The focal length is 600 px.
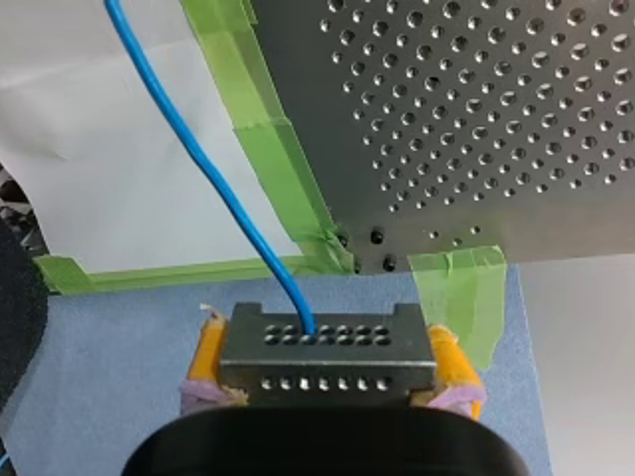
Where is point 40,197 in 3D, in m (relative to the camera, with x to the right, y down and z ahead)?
(-0.255, -0.037, 0.556)

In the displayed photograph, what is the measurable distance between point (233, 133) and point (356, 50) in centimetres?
11.2

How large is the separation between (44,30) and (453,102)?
0.280 meters

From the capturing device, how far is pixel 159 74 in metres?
0.404

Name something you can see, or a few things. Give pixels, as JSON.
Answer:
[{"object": "cable", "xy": [215, 179]}, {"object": "dark connector block", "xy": [324, 377]}]

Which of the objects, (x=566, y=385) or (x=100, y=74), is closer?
(x=100, y=74)

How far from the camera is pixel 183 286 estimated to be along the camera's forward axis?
0.652 meters

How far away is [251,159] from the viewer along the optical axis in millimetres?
433

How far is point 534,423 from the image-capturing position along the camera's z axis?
635 mm

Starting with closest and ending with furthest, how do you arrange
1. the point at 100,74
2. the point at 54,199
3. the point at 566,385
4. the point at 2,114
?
the point at 100,74, the point at 2,114, the point at 54,199, the point at 566,385

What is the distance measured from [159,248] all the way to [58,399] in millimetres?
317

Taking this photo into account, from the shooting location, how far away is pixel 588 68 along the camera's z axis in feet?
1.082

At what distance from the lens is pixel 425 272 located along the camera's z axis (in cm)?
47.4

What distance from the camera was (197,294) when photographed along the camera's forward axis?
0.655 metres

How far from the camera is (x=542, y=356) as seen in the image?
58.6 cm

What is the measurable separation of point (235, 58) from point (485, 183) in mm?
181

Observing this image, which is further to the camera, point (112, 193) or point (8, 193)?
point (8, 193)

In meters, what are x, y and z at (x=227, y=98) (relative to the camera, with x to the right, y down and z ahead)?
(-0.060, -0.093, 0.401)
